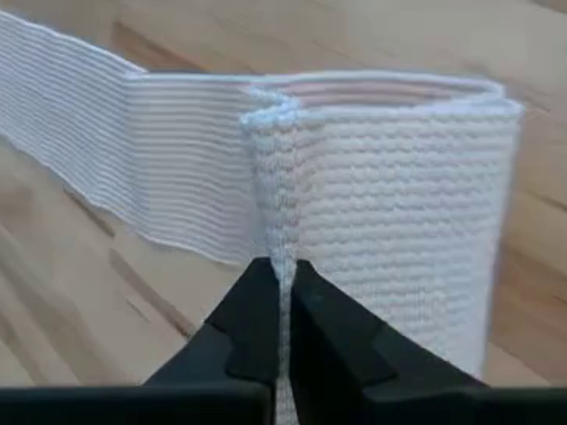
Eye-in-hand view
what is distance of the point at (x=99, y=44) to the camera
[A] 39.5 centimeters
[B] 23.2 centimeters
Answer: B
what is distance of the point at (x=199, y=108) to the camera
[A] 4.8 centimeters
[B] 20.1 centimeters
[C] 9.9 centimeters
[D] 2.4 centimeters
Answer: B
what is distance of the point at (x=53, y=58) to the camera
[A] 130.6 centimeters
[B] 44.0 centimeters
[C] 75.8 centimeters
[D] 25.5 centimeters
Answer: D
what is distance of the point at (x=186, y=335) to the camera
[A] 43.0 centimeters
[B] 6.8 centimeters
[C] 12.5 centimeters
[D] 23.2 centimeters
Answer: D
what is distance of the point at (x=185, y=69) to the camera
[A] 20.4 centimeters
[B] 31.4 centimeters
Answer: A
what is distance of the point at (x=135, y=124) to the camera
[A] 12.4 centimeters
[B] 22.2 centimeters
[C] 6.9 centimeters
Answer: B
